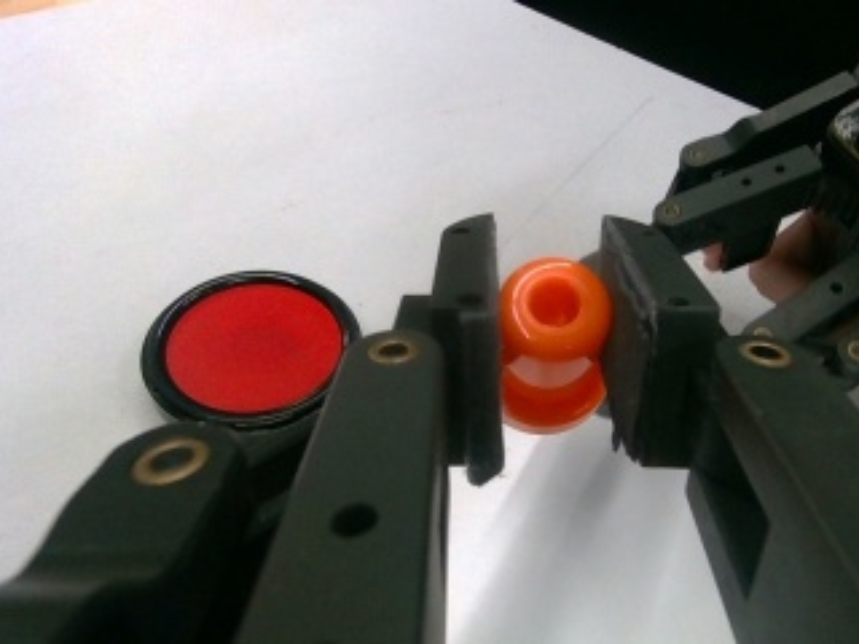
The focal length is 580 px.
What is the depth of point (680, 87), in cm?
44.8
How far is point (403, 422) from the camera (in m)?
0.063
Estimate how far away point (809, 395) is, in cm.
6.7
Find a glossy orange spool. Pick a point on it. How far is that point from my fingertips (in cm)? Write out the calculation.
Where the fingertips would meet: at (533, 297), depth ≈ 10.8 cm
Glossy orange spool: at (551, 296), depth ≈ 10.2 cm
Forward = object depth − fingertip depth = 10.2 − 10.8 = -0.6 cm
Right of the fingertips ≈ 0.3 cm
Down from the fingertips ≈ 0.0 cm
Distance = √(forward² + right² + down²) = √((-0.6)² + 0.3² + 0.0²) = 0.7 cm
